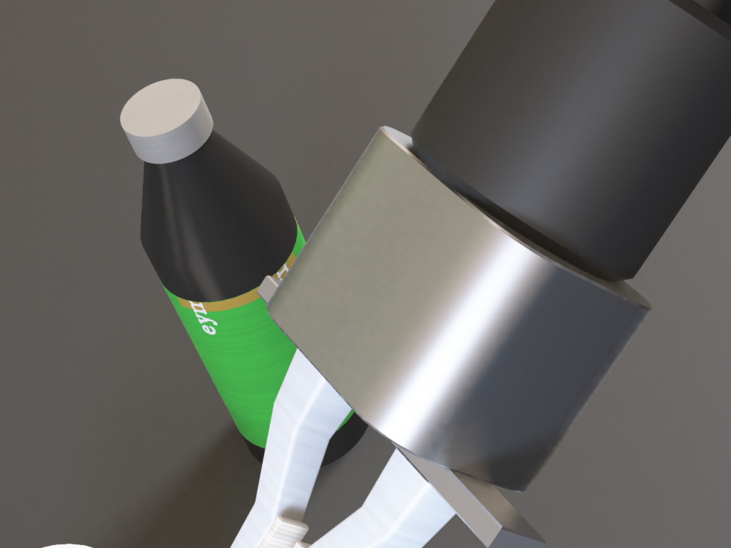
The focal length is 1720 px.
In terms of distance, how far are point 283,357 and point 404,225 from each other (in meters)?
0.268

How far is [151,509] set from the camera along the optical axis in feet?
2.345

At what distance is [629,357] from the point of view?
700mm

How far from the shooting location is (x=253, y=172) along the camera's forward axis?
626 mm

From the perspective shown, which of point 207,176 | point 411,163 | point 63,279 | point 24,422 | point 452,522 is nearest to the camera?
point 411,163

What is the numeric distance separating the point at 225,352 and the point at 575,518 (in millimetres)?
147

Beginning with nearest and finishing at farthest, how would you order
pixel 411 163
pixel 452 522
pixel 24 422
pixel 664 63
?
pixel 664 63
pixel 411 163
pixel 452 522
pixel 24 422

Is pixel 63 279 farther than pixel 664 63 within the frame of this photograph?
Yes

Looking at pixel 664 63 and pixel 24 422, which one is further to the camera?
pixel 24 422

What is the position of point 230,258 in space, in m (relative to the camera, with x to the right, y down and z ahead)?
(-0.049, -0.006, 0.620)

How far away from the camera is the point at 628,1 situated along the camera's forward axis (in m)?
0.374

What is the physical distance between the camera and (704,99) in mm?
382

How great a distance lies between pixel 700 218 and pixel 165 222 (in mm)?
249

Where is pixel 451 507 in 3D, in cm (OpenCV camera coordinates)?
(1.9, 5.3, 38.9)

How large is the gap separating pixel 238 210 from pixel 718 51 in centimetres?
27.1

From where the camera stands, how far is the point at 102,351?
788 mm

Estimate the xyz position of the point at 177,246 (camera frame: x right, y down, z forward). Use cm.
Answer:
(-6.8, -1.0, 62.0)

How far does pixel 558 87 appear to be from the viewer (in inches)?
14.92

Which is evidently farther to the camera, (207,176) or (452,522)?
(452,522)

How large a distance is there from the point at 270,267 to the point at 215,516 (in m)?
0.126

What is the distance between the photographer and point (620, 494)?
65.5 cm

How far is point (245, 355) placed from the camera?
65.5cm
